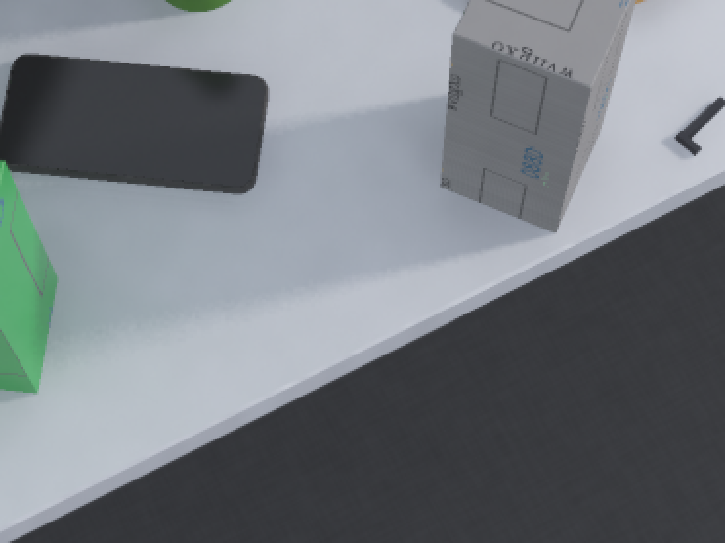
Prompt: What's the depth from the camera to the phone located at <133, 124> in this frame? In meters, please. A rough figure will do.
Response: about 1.1 m

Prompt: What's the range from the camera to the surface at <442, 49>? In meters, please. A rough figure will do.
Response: about 1.1 m

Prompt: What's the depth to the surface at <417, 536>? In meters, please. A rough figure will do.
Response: about 1.8 m

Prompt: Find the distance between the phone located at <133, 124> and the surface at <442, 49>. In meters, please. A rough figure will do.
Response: about 0.2 m

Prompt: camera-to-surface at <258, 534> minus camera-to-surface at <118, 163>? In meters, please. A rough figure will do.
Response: about 0.7 m

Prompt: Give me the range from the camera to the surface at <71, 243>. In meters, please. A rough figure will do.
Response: about 1.1 m

